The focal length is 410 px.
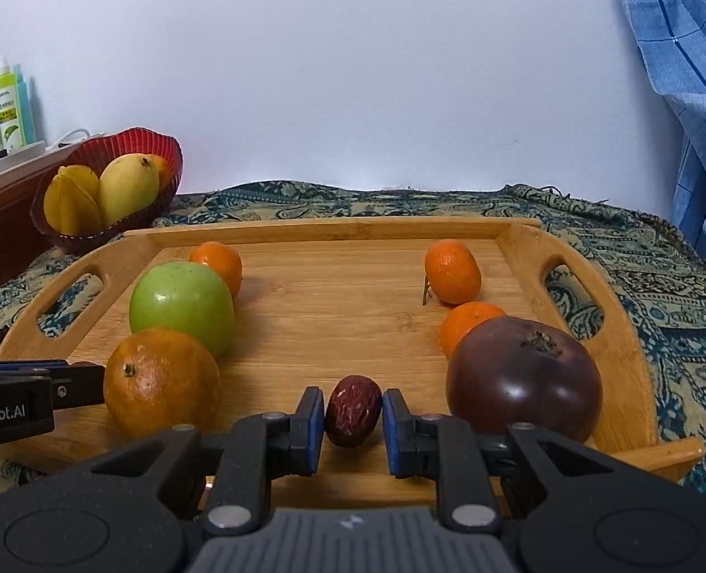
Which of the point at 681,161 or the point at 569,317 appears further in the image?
the point at 681,161

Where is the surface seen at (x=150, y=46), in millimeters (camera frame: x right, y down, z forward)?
(-345, -414, 572)

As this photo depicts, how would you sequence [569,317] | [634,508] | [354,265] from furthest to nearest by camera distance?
[354,265] → [569,317] → [634,508]

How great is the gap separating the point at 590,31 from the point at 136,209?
0.684 metres

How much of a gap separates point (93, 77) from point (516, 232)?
2.502ft

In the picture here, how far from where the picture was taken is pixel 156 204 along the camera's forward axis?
45.7 cm

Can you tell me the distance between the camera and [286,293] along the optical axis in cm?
28.5

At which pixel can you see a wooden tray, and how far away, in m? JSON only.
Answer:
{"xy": [335, 297], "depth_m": 0.280}

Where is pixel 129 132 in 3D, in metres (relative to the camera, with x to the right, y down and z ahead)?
(-0.336, -0.233, 0.537)

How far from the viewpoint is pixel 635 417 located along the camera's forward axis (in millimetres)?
147

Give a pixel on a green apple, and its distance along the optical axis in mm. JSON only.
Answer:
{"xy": [183, 306], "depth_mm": 193}

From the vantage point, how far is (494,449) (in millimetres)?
88

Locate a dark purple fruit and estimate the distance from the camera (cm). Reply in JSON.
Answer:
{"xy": [524, 379], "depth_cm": 13.7}

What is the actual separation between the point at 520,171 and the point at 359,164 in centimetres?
25.5

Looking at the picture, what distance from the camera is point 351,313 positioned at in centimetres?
26.0

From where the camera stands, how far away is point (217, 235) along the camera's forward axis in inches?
14.21

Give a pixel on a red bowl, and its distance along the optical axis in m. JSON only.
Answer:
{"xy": [133, 142], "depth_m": 0.533}

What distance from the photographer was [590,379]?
0.136 metres

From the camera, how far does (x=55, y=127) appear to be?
2.149 ft

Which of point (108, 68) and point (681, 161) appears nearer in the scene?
point (681, 161)

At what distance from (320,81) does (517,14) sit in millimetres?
318
